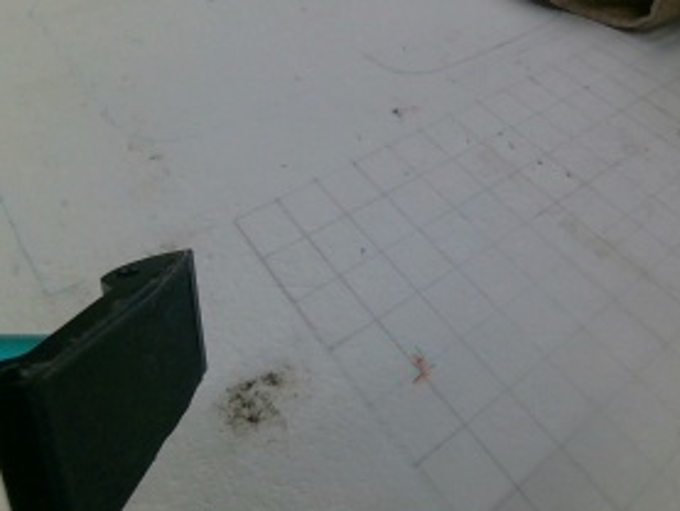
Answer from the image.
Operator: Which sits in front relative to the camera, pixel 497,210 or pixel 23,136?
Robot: pixel 497,210
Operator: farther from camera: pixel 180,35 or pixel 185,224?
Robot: pixel 180,35
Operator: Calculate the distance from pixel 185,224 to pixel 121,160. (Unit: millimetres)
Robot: 50
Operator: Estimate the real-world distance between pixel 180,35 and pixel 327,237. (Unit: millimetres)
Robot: 169
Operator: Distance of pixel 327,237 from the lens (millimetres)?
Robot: 216
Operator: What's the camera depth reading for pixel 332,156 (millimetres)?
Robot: 244
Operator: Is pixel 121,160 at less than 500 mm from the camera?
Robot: yes
